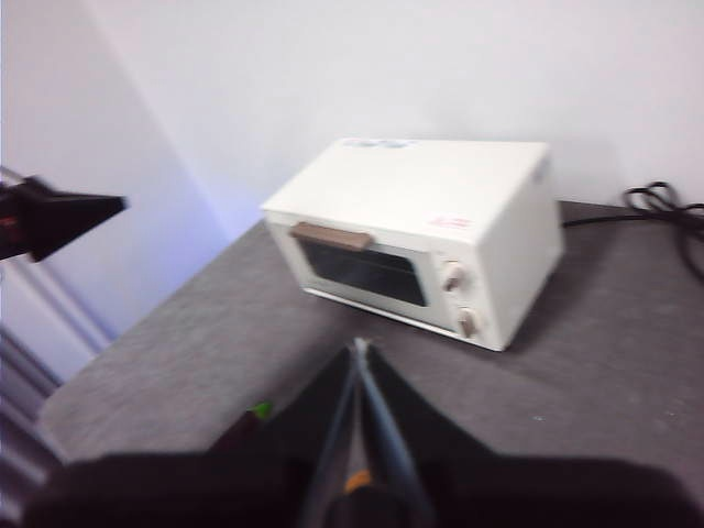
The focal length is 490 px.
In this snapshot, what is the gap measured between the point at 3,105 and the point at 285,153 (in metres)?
0.682

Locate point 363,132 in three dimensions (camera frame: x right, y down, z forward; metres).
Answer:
(0.005, -0.261, 0.997)

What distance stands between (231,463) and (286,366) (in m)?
0.714

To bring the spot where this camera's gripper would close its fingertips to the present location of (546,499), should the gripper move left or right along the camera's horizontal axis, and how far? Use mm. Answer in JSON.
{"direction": "right", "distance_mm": 20}

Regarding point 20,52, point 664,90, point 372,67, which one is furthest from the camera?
point 20,52

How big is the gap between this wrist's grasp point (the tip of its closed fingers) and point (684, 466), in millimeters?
497

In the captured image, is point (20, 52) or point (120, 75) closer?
point (20, 52)

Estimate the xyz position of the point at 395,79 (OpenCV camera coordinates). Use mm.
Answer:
(60, -318, 866)

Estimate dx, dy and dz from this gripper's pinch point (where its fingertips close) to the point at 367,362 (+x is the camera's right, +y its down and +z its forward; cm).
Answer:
(0.2, -0.2, -1.6)

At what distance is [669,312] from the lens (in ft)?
2.024

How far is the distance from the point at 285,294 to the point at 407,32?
19.00 inches

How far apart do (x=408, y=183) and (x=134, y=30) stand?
94.6 cm

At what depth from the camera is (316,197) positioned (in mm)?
700

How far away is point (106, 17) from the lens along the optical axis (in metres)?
1.239

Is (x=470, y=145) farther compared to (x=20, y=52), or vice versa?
(x=20, y=52)

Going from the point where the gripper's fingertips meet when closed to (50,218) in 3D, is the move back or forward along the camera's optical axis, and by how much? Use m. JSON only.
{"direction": "forward", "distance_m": 0.308}

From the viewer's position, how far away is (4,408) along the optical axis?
4.430 feet

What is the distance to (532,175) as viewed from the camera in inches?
23.41

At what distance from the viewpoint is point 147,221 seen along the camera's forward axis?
1.516 metres

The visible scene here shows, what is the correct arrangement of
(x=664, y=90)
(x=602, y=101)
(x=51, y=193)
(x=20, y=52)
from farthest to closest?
(x=20, y=52), (x=602, y=101), (x=664, y=90), (x=51, y=193)

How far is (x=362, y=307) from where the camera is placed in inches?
30.14

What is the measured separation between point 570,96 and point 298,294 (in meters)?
0.532

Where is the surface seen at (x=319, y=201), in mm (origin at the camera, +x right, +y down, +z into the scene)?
(-58, -84, 689)

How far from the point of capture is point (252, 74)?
42.05 inches

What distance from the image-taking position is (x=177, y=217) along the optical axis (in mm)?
1580

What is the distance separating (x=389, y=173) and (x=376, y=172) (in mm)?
24
